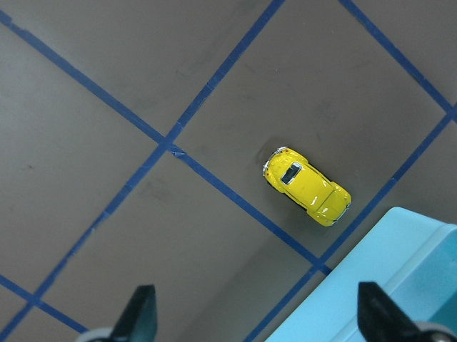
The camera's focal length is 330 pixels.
fingertips to the car under 0.09m? Reply YES or NO. NO
